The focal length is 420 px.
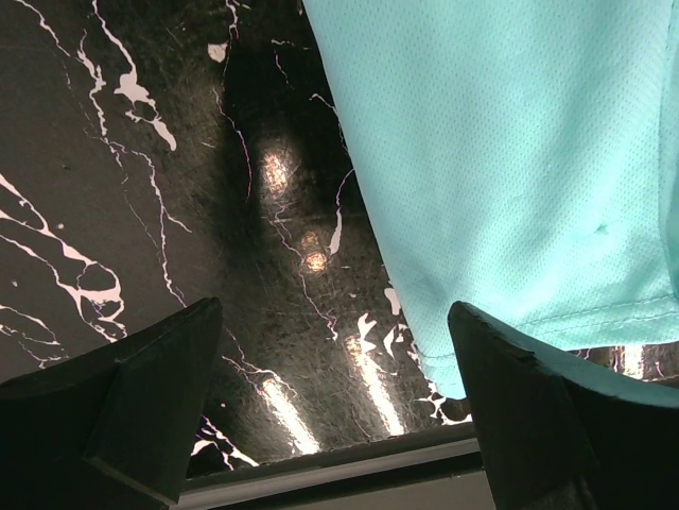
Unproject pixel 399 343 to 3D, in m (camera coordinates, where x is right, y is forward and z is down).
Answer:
(0.026, 0.186, 0.038)

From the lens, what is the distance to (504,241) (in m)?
0.148

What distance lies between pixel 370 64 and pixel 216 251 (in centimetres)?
8.9

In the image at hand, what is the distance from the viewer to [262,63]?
0.419 ft

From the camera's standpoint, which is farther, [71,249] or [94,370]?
[71,249]

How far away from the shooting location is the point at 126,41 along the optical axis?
125 millimetres

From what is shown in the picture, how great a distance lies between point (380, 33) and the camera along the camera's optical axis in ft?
0.378

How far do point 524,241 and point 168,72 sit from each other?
132 mm

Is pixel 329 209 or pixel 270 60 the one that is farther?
pixel 329 209

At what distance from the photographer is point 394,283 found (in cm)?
15.6

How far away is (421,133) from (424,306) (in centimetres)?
6.4

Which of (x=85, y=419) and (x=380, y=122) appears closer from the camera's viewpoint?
(x=85, y=419)

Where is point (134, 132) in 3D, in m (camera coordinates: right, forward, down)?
(-0.070, 0.139, -0.043)

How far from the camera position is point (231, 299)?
6.86 inches

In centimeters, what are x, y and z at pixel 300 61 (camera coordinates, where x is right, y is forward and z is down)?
(-1.2, 12.7, -6.1)

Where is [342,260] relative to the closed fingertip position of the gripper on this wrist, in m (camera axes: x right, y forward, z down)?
(0.002, 0.015, -0.019)

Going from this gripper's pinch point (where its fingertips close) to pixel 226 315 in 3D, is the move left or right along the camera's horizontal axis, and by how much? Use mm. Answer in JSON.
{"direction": "left", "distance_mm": 48}

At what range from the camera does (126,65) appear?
12.8 cm

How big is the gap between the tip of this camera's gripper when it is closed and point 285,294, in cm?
3.2

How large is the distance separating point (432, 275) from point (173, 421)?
9.7cm

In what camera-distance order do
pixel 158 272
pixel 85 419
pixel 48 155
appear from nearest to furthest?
1. pixel 85 419
2. pixel 48 155
3. pixel 158 272

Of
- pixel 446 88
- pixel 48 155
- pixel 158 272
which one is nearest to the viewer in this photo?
pixel 446 88

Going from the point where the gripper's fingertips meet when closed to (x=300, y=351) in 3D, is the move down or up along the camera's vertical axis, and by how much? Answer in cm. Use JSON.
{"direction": "down", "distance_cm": 2.3}

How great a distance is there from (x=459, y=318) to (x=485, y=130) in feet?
0.204

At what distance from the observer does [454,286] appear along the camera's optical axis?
0.511 feet

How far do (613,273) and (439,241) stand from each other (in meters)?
0.067

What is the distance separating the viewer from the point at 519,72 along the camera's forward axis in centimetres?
11.9
